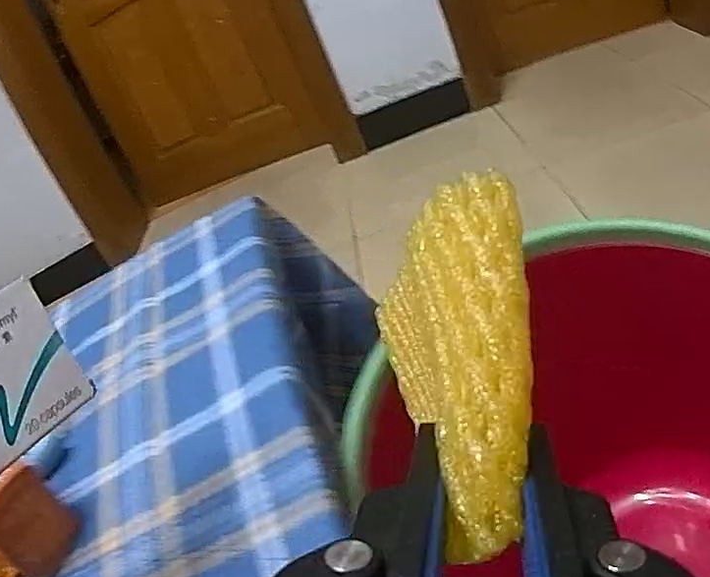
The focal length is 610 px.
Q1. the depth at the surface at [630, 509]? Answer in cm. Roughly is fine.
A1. 41 cm.

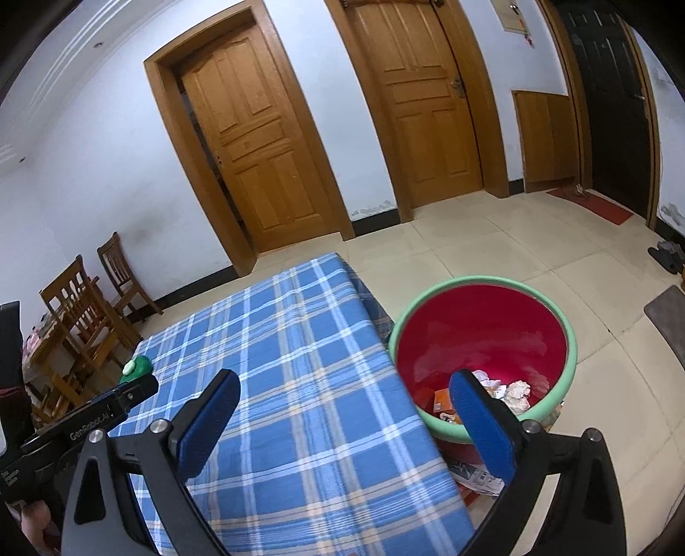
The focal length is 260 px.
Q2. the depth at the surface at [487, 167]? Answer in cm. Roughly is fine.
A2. 175 cm.

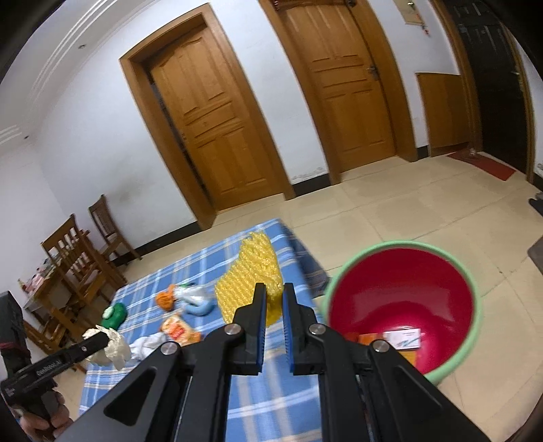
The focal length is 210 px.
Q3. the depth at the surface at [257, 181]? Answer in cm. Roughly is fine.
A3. 203 cm.

